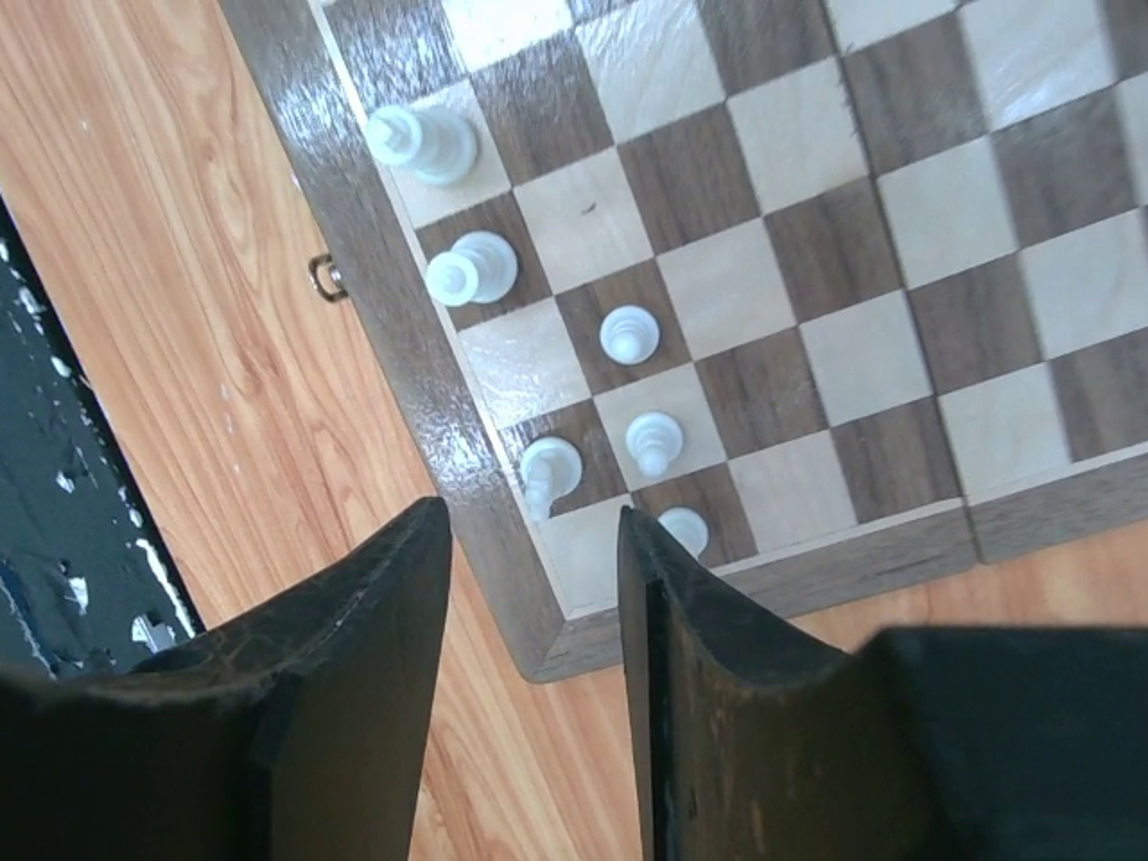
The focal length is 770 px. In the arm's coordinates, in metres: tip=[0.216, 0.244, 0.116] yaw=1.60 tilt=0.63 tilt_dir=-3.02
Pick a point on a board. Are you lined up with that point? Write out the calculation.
Board: at (878, 187)
Where the gripper would land if lowered straight down: (562, 423)
Error right in the picture ≈ 0.082 m
Error up in the picture ≈ 0.064 m
Picture right, in the arm's axes = (cos(yaw), sin(yaw)) = (cos(1.60), sin(1.60)) = (-0.029, 1.000)
Picture up, in the arm's axes = (-sin(yaw), cos(yaw)) = (-1.000, -0.029)
Move = error right * picture right + error up * picture up = 0.082 * (-0.029, 1.000) + 0.064 * (-1.000, -0.029) = (-0.066, 0.080) m
New position = tip + move = (0.216, 0.244) + (-0.066, 0.080) = (0.150, 0.324) m
Length of the move = sqrt((-0.066)^2 + 0.080^2) = 0.104 m
Lined up (within 0.02 m)? 0.104 >= 0.02, so no
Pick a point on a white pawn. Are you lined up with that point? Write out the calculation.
White pawn: at (424, 142)
Where the gripper would land if lowered straight down: (562, 423)
Error right in the picture ≈ -0.028 m
Error up in the picture ≈ 0.074 m
Picture right, in the arm's axes = (cos(yaw), sin(yaw)) = (cos(1.60), sin(1.60)) = (-0.029, 1.000)
Picture up, in the arm's axes = (-sin(yaw), cos(yaw)) = (-1.000, -0.029)
Move = error right * picture right + error up * picture up = -0.028 * (-0.029, 1.000) + 0.074 * (-1.000, -0.029) = (-0.073, -0.030) m
New position = tip + move = (0.216, 0.244) + (-0.073, -0.030) = (0.143, 0.214) m
Length of the move = sqrt((-0.073)^2 + (-0.030)^2) = 0.079 m
Lined up (within 0.02 m)? 0.079 >= 0.02, so no
